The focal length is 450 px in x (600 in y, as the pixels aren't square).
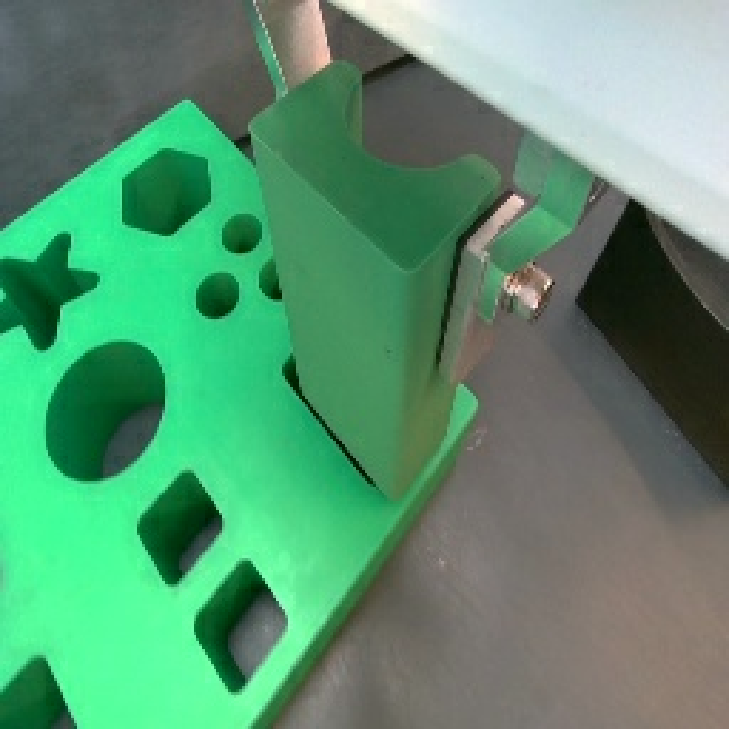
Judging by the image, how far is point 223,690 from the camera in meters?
0.157

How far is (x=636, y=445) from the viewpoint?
247mm

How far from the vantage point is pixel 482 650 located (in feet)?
0.681

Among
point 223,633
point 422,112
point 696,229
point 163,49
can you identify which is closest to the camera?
point 696,229

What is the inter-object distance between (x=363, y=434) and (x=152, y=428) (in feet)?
0.459

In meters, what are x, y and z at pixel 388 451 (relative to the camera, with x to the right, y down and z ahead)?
(0.011, 0.022, 0.158)

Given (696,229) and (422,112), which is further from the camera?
(422,112)

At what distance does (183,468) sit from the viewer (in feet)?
0.616

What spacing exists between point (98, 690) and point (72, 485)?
6.2 centimetres

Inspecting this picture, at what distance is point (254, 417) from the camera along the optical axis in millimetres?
197

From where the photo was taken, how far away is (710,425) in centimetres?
23.3

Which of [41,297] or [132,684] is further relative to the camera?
[41,297]

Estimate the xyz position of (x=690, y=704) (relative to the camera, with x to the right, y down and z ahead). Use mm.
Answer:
(151, 114, 200)

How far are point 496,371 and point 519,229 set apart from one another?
16.7 centimetres

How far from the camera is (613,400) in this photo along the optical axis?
0.257 metres

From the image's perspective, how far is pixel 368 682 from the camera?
202mm

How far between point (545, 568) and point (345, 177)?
0.600ft

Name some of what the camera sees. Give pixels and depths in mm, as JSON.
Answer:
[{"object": "board", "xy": [314, 528], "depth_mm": 179}]
